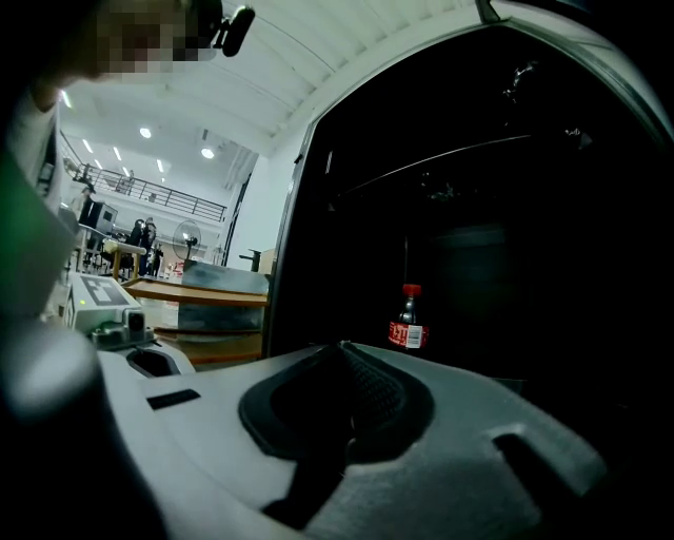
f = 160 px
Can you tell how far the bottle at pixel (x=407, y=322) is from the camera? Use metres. 0.21 meters
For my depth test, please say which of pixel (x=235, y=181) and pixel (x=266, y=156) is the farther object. pixel (x=235, y=181)
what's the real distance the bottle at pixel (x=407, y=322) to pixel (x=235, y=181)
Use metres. 8.06 meters
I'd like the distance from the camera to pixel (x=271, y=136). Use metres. 2.02 meters
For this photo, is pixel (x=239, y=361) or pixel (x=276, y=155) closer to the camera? pixel (x=239, y=361)
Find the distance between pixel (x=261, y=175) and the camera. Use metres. 2.15 meters
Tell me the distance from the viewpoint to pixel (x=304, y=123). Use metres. 1.47 meters
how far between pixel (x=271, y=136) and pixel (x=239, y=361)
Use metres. 2.94 meters
